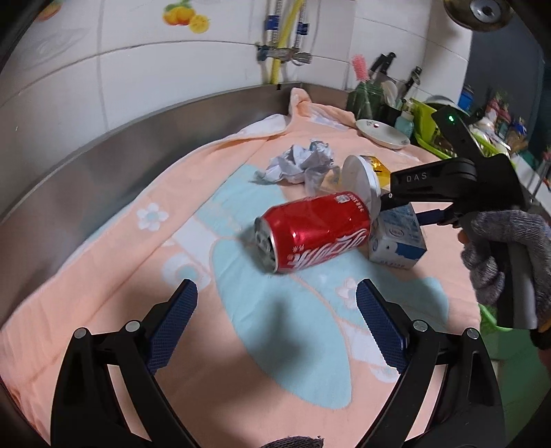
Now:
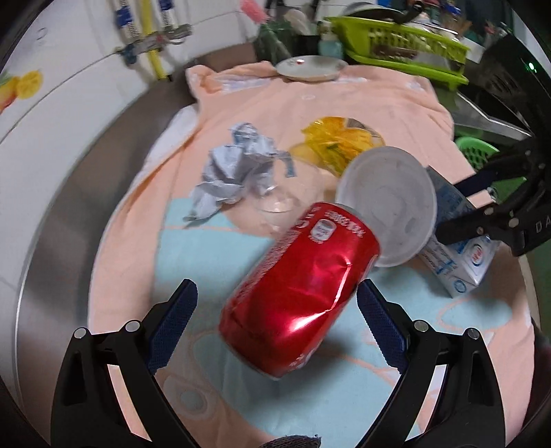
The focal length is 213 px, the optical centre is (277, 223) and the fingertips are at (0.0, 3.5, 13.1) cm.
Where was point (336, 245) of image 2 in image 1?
[346, 208]
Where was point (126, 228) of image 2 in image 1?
[206, 159]
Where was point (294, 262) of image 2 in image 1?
[318, 204]
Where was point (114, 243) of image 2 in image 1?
[194, 161]
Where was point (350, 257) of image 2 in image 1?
[351, 217]
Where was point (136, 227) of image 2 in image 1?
[214, 163]
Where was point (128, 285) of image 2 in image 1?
[190, 189]
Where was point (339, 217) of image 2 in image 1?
[353, 197]
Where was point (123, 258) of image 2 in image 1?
[196, 173]
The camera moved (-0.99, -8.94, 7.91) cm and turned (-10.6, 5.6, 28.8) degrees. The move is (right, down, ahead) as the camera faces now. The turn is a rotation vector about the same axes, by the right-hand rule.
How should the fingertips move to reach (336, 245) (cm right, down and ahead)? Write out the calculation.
In image 1: (346, 208)
Lens distortion: small
Corrected for the turn = (346, 208) rotated by (10.6, -5.6, -28.8) degrees = (301, 143)
Disparity in y = 143 − 245 = -102 px
Pixels from centre = 143 − 223 = -80 px
Depth = (focal length × move down − pixels from centre × move ahead) / disparity = (213 × (-8.94) − (-80) × 7.91) / (-102) = (-1904.22 − (-632.8)) / (-102) = -1271.42 / (-102) = 12.5 cm
Right of the camera = (x − centre x) × depth / focal length = (336 − 277) × 12.5 / 213 = 3.5 cm
Down from the camera = (y − centre y) × depth / focal length = (245 − 223) × 12.5 / 213 = 1.3 cm
Offset = (right, down, depth) − fingertips = (3.5, 1.3, 12.5) − (0.0, 3.5, 13.1) = (3.5, -2.2, -0.6) cm
If I closed now, would that point be between the fingertips? no
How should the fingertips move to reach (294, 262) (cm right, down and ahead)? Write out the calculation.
In image 1: (318, 204)
Lens distortion: small
Corrected for the turn = (318, 204) rotated by (10.6, -5.6, -28.8) degrees = (274, 152)
Disparity in y = 152 − 262 = -110 px
Pixels from centre = 152 − 223 = -71 px
Depth = (focal length × move down − pixels from centre × move ahead) / disparity = (213 × (-8.94) − (-71) × 7.91) / (-110) = (-1904.22 − (-561.61)) / (-110) = -1342.61 / (-110) = 12.2 cm
Right of the camera = (x − centre x) × depth / focal length = (294 − 277) × 12.2 / 213 = 1.0 cm
Down from the camera = (y − centre y) × depth / focal length = (262 − 223) × 12.2 / 213 = 2.2 cm
Offset = (right, down, depth) − fingertips = (1.0, 2.2, 12.2) − (0.0, 3.5, 13.1) = (1.0, -1.3, -0.9) cm
If I closed now, would that point be between the fingertips? maybe
